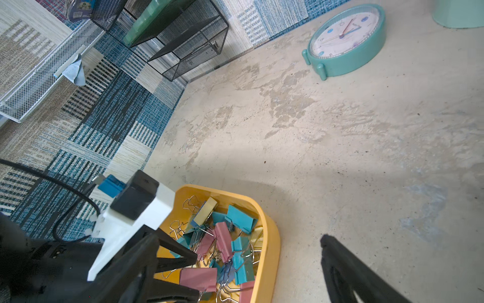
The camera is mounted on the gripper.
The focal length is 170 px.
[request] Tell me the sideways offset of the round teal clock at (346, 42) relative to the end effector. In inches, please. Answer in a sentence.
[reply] Centering the tool tip on the round teal clock at (346, 42) calls for a sideways translation of 7.6 inches to the right.
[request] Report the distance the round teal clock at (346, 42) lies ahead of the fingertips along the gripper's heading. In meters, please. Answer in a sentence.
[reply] Along the tool axis, the round teal clock at (346, 42) sits beyond the tool tip by 0.294 meters.
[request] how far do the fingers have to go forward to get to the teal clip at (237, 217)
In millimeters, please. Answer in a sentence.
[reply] Looking down the gripper's axis, the fingertips are behind the teal clip at (237, 217) by 146 millimeters.
